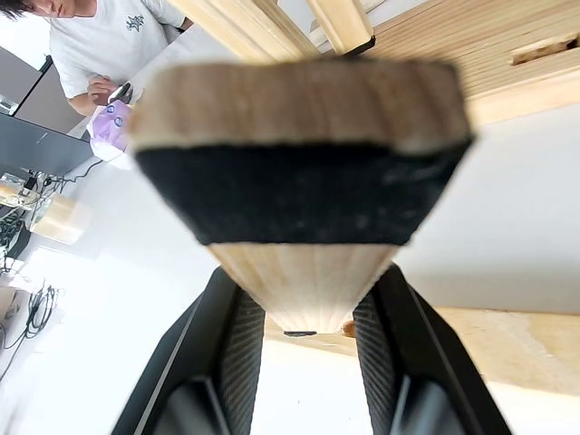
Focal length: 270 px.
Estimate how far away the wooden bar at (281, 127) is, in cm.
4.4
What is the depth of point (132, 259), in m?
0.409
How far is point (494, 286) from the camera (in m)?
0.148
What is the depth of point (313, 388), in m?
0.179
